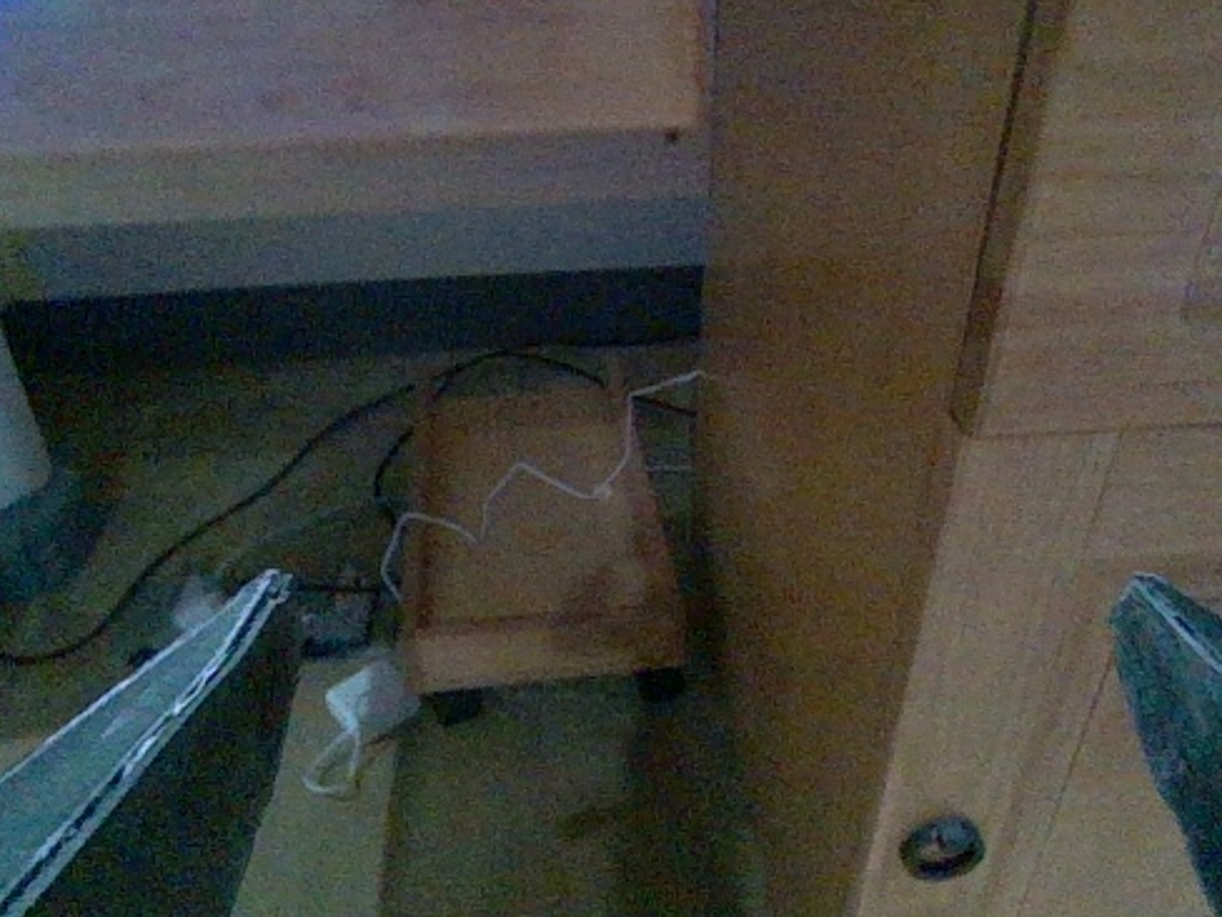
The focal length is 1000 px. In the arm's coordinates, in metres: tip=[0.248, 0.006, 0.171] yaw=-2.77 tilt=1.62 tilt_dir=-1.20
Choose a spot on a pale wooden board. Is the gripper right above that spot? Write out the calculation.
Pale wooden board: at (1203, 261)
Where the gripper would land: below the image
Gap right in the image ≈ 0.175 m
Gap up in the image ≈ 0.217 m
Image right, in the arm's axes = (cos(yaw), sin(yaw)) = (cos(-2.77), sin(-2.77)) = (-0.932, -0.363)
Image up, in the arm's axes = (-sin(yaw), cos(yaw)) = (0.363, -0.932)
Move = gap right * image right + gap up * image up = 0.175 * (-0.932, -0.363) + 0.217 * (0.363, -0.932) = (-0.084, -0.266) m
Goal = tip + move = (0.248, 0.006) + (-0.084, -0.266) = (0.164, -0.260) m
Length of the move = sqrt((-0.084)^2 + (-0.266)^2) = 0.279 m
Lined up (within 0.02 m)? 0.279 >= 0.02, so no
